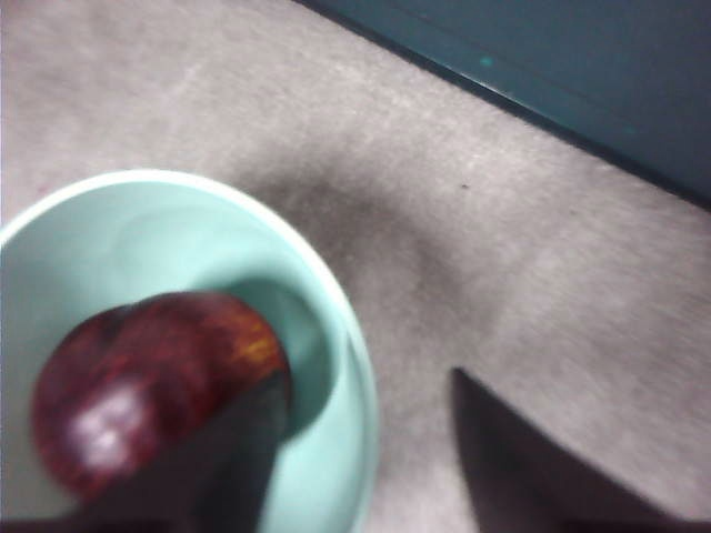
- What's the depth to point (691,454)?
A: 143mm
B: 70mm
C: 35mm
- A
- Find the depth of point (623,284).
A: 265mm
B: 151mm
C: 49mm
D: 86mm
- B
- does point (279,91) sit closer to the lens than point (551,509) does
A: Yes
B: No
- B
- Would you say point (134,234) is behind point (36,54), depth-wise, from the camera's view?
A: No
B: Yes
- A
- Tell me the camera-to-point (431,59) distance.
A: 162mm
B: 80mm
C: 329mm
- A
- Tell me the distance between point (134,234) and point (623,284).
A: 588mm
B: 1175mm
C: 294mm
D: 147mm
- D
